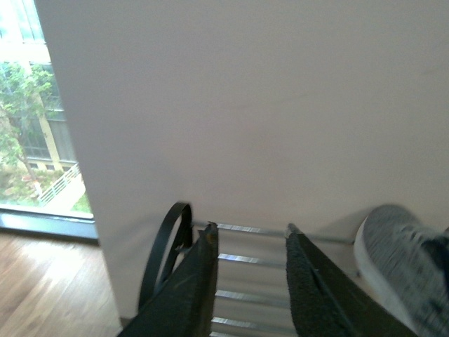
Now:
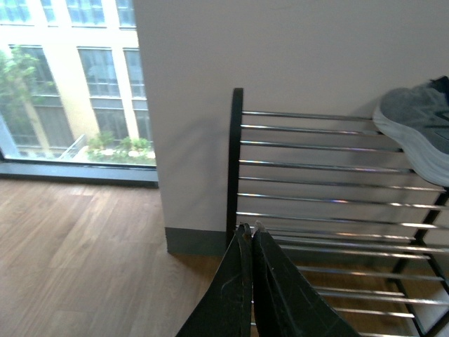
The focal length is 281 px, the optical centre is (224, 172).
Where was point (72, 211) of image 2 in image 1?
[29, 276]
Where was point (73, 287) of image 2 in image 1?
out of view
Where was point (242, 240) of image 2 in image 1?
on the gripper
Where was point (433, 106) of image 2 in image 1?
[427, 285]
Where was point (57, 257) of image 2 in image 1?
out of view
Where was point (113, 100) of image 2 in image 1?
hidden
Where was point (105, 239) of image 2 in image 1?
[57, 318]
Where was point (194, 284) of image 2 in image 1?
out of view
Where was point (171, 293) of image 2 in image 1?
out of view
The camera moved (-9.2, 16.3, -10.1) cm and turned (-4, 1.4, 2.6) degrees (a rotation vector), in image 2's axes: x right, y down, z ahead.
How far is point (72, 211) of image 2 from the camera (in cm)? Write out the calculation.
Match in image 1: (29, 276)
Lens distortion: small
Corrected for the turn = (29, 276) rotated by (4, -1.4, -2.6) degrees = (28, 265)
Disparity in y = 265 - 211 = 54 px
Pixels from centre = 265 - 172 = 93 px
Depth = (focal length × move down - pixels from centre × move ahead) / disparity = (281 × 16.3 - 93 × (-10.1)) / 54 = (4580.3 - (-939.3)) / 54 = 5519.6 / 54 = 102.2 cm
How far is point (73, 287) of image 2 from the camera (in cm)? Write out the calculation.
Match in image 1: out of view, so can't triangulate
Depth ≈ 76.2 cm
